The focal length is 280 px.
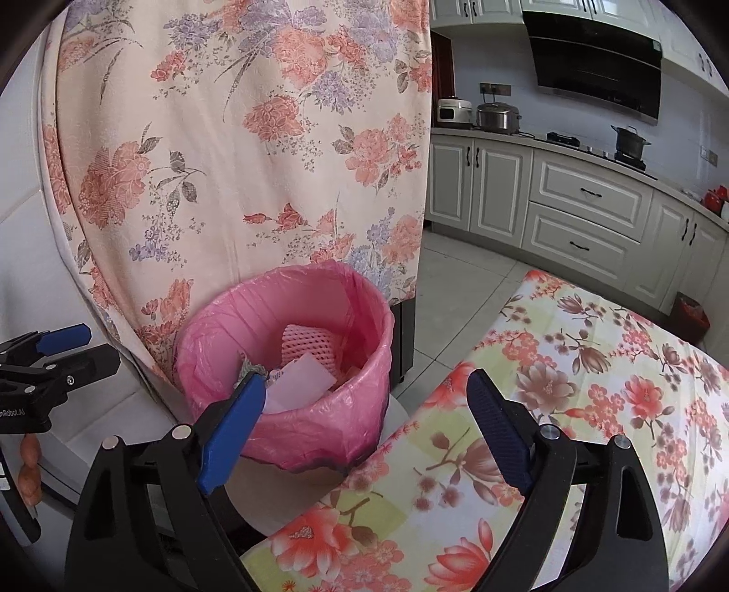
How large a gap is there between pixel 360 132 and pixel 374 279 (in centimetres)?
31.0

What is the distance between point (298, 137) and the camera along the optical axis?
0.34 metres

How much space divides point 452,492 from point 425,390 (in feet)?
2.65

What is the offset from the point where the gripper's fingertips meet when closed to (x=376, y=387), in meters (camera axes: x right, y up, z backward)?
(0.008, -0.037, -0.102)

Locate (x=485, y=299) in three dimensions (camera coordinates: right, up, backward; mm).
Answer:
(612, 6, -1355)

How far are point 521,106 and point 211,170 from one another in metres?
2.12

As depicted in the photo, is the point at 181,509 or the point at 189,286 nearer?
the point at 181,509

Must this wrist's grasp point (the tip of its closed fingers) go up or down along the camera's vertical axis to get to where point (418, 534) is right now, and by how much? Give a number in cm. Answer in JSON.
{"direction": "down", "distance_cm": 15.3}

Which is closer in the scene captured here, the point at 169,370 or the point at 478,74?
the point at 169,370

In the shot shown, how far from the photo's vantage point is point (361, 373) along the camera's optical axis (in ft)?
0.72

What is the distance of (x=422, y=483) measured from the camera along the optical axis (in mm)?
205

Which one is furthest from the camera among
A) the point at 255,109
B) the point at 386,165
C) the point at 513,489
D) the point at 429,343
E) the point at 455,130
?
the point at 455,130

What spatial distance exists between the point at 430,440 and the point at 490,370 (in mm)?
111

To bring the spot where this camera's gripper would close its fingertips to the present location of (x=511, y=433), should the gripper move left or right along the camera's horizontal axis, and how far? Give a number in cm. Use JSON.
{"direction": "right", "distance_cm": 4.4}

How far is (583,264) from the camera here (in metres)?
1.26

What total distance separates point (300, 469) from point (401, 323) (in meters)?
0.60

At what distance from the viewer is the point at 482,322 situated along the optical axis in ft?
4.03

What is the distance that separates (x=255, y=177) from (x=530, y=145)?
4.933ft

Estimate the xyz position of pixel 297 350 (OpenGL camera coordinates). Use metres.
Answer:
(-0.094, -0.067, -0.373)

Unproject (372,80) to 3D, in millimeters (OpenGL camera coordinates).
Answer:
(12, 392, -388)

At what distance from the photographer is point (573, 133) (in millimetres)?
1240

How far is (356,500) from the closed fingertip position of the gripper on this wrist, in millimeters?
152

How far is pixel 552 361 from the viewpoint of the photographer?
0.29 metres

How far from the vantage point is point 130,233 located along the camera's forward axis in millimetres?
223

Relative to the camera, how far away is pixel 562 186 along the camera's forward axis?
3.810 feet

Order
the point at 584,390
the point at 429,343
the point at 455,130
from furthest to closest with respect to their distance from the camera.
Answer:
the point at 455,130
the point at 429,343
the point at 584,390
